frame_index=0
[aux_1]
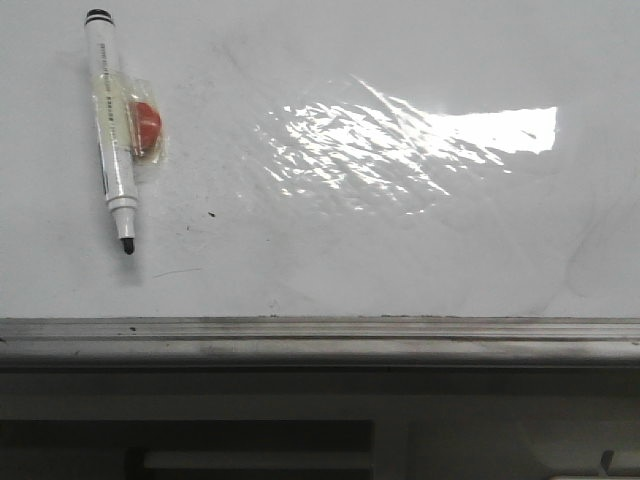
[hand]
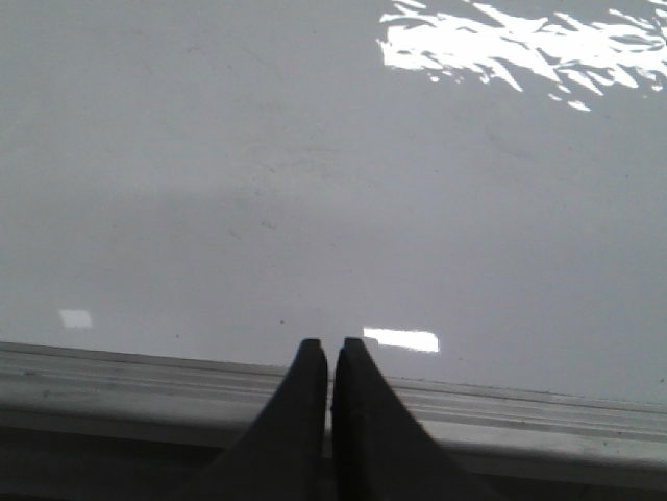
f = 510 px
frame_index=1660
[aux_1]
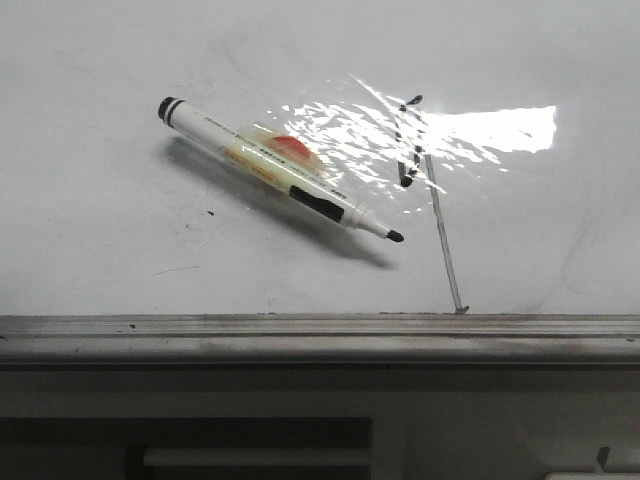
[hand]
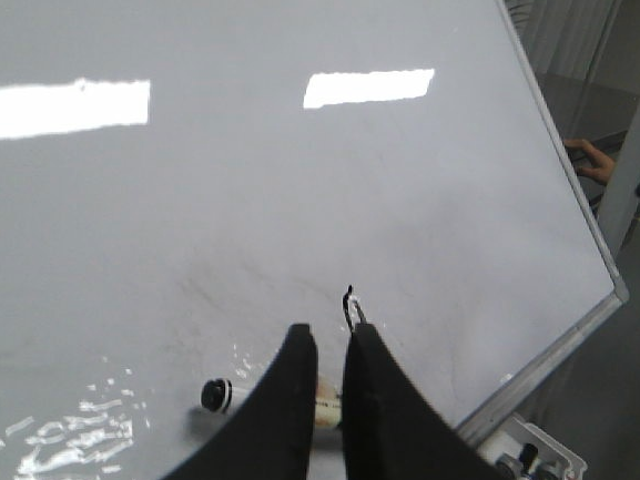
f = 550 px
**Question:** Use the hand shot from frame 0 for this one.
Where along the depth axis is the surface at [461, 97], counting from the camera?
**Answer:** About 0.208 metres.

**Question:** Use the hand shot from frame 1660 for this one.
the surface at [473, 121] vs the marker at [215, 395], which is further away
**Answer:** The surface at [473, 121] is more distant.

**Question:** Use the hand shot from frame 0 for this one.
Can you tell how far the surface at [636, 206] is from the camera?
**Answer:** The surface at [636, 206] sits about 0.200 metres away.

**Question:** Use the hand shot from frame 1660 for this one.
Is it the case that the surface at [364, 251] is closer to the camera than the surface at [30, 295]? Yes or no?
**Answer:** no

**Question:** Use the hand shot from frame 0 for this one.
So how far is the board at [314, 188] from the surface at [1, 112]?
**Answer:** Estimated: 0.127 metres.

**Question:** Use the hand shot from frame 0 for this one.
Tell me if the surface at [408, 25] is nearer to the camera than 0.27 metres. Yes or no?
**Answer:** yes

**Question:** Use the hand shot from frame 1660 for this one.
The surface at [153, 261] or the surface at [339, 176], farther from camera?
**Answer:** The surface at [339, 176], I'd say.

